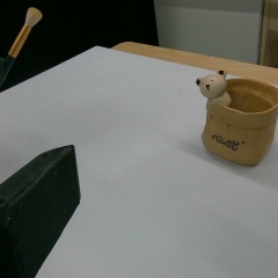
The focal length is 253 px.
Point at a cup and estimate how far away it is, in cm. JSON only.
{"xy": [242, 120], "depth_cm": 24.8}
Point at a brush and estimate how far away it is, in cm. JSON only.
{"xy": [6, 63], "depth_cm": 25.1}
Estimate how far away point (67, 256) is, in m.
0.23
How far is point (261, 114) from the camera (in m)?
0.24
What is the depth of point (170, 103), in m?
0.41
